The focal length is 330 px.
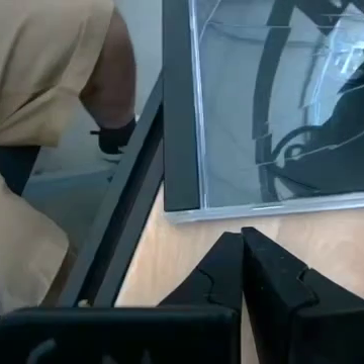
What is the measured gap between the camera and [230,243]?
0.089m

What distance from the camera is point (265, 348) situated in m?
0.075

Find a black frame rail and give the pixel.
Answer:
(136,171)

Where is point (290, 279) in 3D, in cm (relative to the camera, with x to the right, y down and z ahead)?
(2.3, 2.0, 6.7)

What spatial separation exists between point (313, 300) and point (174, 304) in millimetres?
25

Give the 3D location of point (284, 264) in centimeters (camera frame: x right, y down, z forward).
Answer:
(2.4, 1.9, 7.4)

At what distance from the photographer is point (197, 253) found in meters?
0.117

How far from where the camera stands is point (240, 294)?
0.210 ft

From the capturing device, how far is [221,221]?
11.9 cm

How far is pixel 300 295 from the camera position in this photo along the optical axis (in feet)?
0.197

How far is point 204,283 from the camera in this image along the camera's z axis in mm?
67

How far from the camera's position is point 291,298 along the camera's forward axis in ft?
0.195
